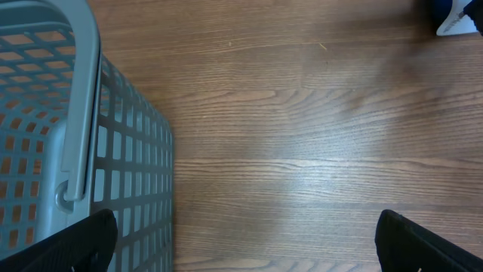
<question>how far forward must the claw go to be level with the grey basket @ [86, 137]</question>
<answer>7.0 cm</answer>
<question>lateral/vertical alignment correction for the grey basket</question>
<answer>left: 10.0 cm, then up: 0.3 cm</answer>
